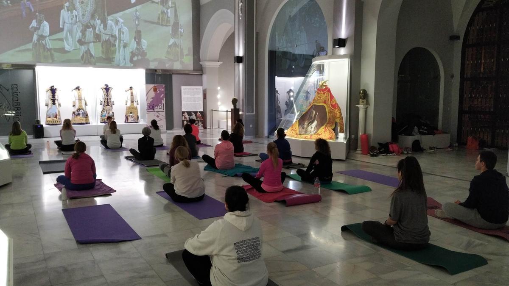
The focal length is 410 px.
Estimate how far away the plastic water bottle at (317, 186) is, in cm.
721.5
